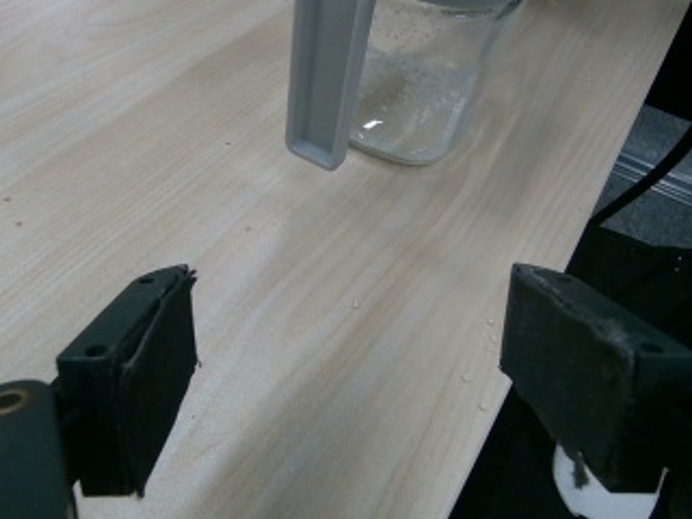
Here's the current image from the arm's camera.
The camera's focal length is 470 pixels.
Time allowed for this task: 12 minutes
Depth ordering question: point (407, 474) in front of point (351, 145) relative to the camera? Answer in JSON.
Answer:
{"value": true}
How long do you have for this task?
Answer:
I have 12 minutes for this task.
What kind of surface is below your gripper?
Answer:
It is a light-coloured table or desk top with a wood grain.
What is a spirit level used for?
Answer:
A spirit level is used to check whether a surface is perfectly horizontal or vertical.
Please determine whether the jar near (429, 87) is closer to the camera than point (584, 390). Answer in JSON.
Answer:
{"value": false}
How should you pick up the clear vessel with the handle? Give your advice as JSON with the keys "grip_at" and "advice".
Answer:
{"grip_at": "handle", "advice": "Grip firmly but gently, keep it upright and avoid knocking it, as it may be breakable."}
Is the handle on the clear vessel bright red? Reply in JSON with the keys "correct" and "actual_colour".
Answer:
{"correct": false, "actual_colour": "grey"}
